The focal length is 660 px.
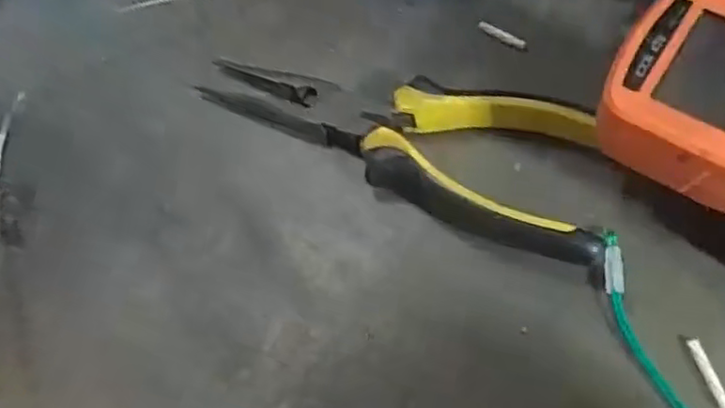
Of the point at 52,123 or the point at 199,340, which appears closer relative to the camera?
the point at 199,340

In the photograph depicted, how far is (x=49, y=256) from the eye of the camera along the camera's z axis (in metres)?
0.295

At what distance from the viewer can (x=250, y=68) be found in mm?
304

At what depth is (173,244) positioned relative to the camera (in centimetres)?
28.0

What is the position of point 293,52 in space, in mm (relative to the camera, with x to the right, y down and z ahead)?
(-30, -69, 307)

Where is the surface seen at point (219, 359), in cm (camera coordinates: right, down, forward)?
(-5.3, 5.9, 26.0)

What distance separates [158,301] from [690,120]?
209 millimetres

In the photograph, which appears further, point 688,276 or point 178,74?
point 178,74

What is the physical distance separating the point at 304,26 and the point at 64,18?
0.120 m

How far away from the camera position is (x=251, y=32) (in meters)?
0.318

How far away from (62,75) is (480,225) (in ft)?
0.665

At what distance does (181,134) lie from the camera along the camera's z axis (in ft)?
0.993

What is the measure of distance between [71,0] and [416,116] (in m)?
0.190

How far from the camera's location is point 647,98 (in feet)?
0.673

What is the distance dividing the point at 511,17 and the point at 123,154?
0.183 m

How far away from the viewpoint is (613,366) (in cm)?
23.6

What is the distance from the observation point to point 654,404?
0.226 metres

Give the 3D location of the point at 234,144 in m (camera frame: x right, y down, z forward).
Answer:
(-0.054, -0.026, 0.299)

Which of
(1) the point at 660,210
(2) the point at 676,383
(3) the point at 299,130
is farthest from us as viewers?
(3) the point at 299,130

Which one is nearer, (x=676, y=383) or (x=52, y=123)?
(x=676, y=383)

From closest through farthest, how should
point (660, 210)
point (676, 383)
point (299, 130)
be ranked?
point (676, 383), point (660, 210), point (299, 130)

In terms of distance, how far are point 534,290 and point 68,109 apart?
0.709ft

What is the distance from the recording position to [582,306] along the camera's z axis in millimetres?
247
